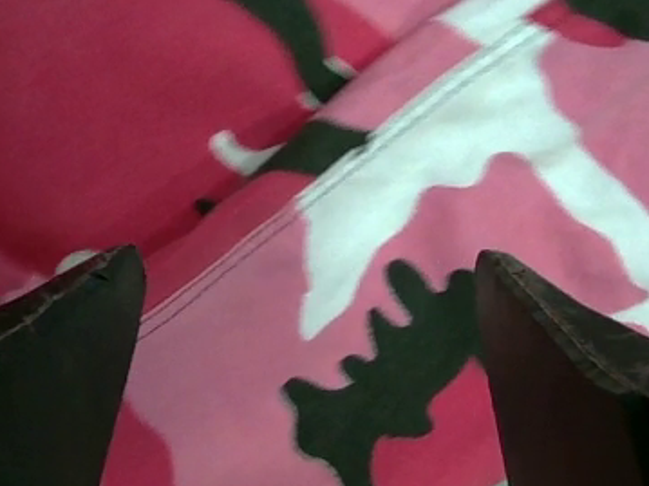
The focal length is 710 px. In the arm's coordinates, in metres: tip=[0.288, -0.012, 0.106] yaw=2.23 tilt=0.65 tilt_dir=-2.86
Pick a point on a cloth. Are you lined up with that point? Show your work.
Cloth: at (299, 26)
Spot straight below the gripper: (243, 163)
Gap right in the picture ~ 0.019 m
Gap up in the picture ~ 0.044 m
Picture right, in the arm's axes = (cos(yaw), sin(yaw)) = (cos(2.23), sin(2.23)) = (-0.612, 0.790)
Picture up, in the arm's axes = (-sin(yaw), cos(yaw)) = (-0.790, -0.612)
Move = gap right * picture right + gap up * picture up = 0.019 * (-0.612, 0.790) + 0.044 * (-0.790, -0.612) = (-0.046, -0.012) m
New position = tip + move = (0.288, -0.012) + (-0.046, -0.012) = (0.242, -0.024) m
Distance to move = sqrt((-0.046)**2 + (-0.012)**2) = 0.048 m
Lined up (within 0.02 m)? 0.048 >= 0.02, so no
